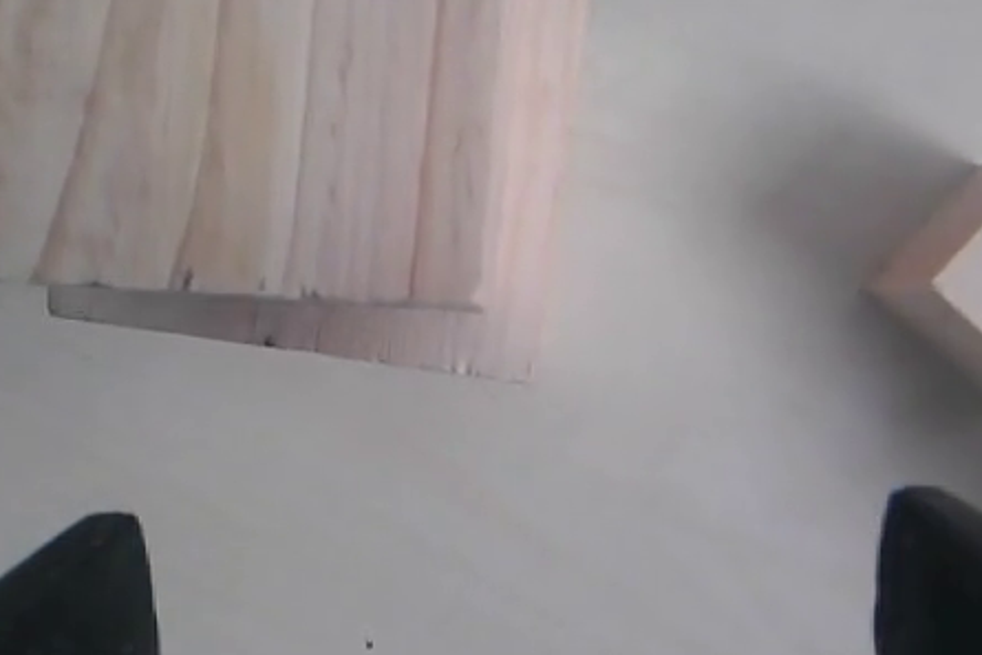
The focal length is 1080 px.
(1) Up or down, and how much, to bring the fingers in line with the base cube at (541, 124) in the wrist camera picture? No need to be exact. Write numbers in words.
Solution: Up four centimetres.
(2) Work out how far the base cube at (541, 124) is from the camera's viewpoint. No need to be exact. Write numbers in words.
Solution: Seventeen centimetres.
